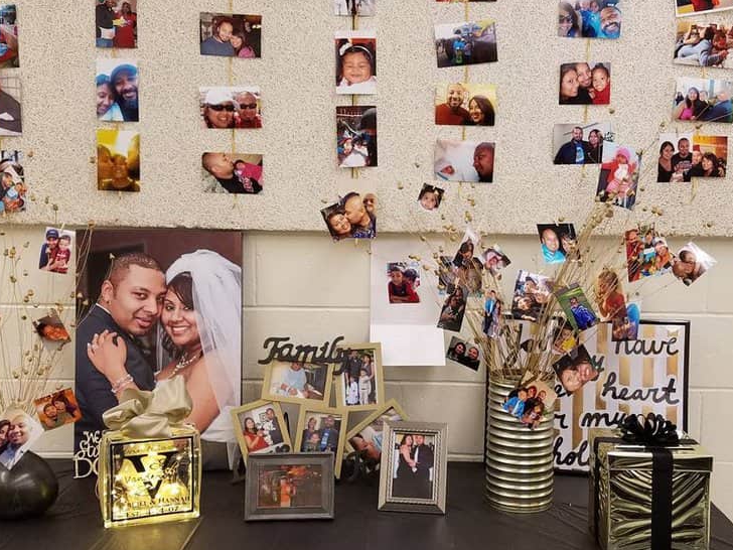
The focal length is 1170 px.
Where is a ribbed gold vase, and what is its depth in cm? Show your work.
Position in the image: (517, 456)
Edge pixels: (502, 380), (528, 513)
Size in pixels = √((528 - 502)² + (513 - 380)²) = 136 px
Physical size ≈ 28.9 cm
Depth = focal length × physical size / size in pixels = 1170 × 28.9 / 136 = 248.6 cm
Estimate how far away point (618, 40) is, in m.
2.714
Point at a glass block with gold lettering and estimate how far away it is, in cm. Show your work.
Position in the image: (149, 476)
Edge pixels: (100, 493), (200, 460)
Size in pixels = √((200 - 100)² + (493 - 460)²) = 105 px
Physical size ≈ 22.2 cm
Depth = focal length × physical size / size in pixels = 1170 × 22.2 / 105 = 247.4 cm
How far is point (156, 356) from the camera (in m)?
2.757
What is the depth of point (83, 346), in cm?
275.3
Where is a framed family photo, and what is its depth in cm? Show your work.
Position in the image: (414, 467)
Edge pixels: (409, 511), (420, 422)
Size in pixels = √((420 - 409)² + (511 - 422)²) = 90 px
Physical size ≈ 19.2 cm
Depth = focal length × physical size / size in pixels = 1170 × 19.2 / 90 = 249.6 cm
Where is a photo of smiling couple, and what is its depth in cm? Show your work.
Position in the image: (161, 327)
Edge pixels: (151, 231), (205, 466)
Size in pixels = √((205 - 151)² + (466 - 231)²) = 241 px
Physical size ≈ 56.9 cm
Depth = focal length × physical size / size in pixels = 1170 × 56.9 / 241 = 276.2 cm
